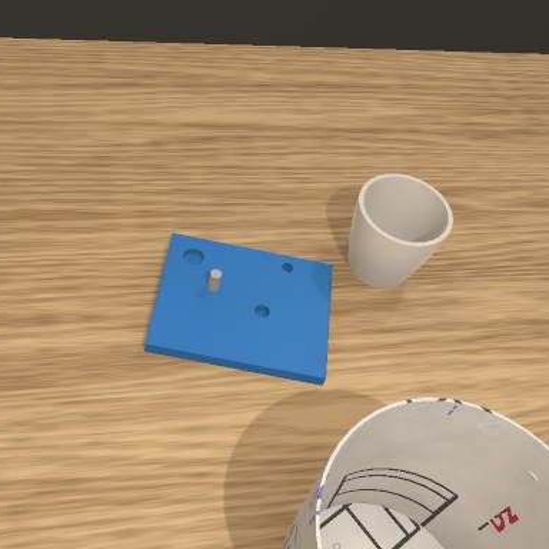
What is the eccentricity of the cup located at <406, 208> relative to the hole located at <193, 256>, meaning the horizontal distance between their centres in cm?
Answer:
about 11.3 centimeters
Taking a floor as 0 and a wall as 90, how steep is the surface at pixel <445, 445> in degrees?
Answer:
about 88 degrees
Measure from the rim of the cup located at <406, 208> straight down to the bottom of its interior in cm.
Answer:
about 4.7 centimeters
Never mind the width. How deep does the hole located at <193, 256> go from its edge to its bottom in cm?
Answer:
about 0.4 centimeters
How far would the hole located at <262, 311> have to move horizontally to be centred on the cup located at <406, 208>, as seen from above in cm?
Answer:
about 8.7 centimeters
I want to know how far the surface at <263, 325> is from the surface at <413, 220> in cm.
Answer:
about 11.4 centimeters
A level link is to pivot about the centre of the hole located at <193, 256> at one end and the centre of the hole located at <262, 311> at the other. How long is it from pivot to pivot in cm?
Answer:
about 5.1 centimeters
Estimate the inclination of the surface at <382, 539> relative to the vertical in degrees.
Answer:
about 90 degrees
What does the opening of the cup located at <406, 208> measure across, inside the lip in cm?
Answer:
about 4.8 centimeters
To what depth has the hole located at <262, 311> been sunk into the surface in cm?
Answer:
about 0.5 centimeters
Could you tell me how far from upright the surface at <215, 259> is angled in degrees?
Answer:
about 90 degrees
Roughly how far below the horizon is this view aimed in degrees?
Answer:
about 52 degrees
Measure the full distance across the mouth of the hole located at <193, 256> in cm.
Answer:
about 1.2 centimeters
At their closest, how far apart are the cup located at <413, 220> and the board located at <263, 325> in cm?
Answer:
about 1.2 centimeters
